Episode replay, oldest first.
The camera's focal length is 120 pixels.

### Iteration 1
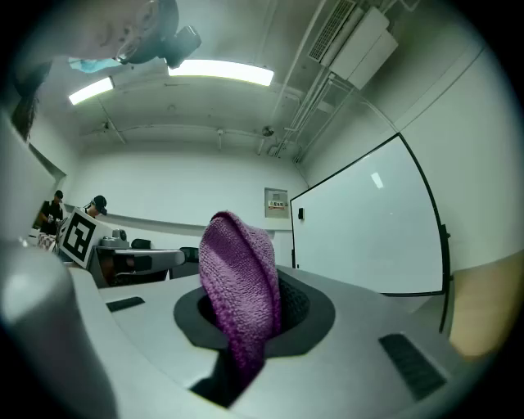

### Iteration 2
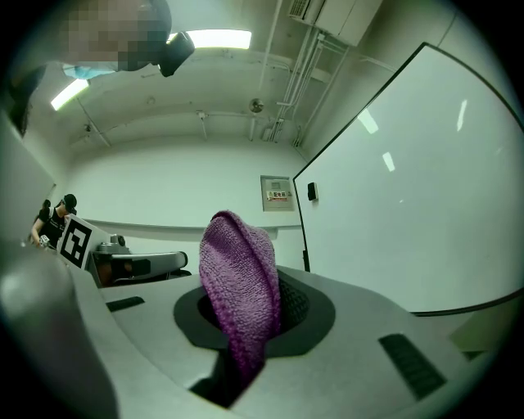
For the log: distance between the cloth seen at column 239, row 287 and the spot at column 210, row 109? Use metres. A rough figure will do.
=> ~2.4 metres.
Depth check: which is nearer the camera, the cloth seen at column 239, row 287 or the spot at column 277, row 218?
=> The cloth seen at column 239, row 287.
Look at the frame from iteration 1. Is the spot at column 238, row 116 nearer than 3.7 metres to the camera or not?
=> Yes.
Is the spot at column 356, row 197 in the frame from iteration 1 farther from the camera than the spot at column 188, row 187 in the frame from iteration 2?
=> No.
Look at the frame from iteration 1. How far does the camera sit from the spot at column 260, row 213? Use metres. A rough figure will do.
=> ~2.0 metres.
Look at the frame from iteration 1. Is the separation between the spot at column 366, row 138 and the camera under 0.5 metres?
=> No.
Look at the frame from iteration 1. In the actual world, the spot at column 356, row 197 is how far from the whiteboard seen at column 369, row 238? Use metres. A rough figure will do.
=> ~0.3 metres.
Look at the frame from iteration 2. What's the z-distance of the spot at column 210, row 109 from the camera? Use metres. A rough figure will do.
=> ~1.6 metres.
